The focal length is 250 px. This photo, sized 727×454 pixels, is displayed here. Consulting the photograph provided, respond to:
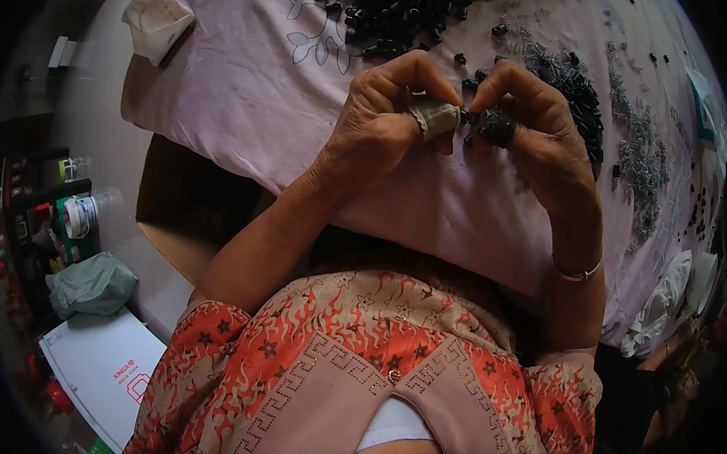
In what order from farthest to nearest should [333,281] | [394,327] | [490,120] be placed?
[333,281] > [394,327] > [490,120]

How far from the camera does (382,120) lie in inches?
5.80

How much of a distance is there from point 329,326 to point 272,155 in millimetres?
169

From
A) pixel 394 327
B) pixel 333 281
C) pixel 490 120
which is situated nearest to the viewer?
pixel 490 120

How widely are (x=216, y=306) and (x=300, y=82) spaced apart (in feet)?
0.73

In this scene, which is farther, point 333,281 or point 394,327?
point 333,281

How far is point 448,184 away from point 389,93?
105 millimetres

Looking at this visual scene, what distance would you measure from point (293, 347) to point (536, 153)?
0.690 feet

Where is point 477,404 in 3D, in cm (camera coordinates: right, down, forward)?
(8.3, 12.9, 13.4)

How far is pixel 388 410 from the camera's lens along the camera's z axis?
13.6 cm

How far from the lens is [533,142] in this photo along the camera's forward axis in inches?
4.98

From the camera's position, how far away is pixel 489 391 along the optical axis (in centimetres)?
15.0

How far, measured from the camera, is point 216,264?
22.5 centimetres

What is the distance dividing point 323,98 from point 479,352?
267 millimetres

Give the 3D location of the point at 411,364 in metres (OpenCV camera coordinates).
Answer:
(0.036, 0.102, 0.165)

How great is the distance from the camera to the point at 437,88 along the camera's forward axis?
14.1 centimetres

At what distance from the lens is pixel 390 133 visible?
0.14 meters

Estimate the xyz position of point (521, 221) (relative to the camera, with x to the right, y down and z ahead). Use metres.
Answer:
(0.160, -0.004, 0.218)

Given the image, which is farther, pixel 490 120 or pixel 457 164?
pixel 457 164

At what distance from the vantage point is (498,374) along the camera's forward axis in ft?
0.52

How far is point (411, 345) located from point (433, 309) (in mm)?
60

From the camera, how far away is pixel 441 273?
0.845 ft
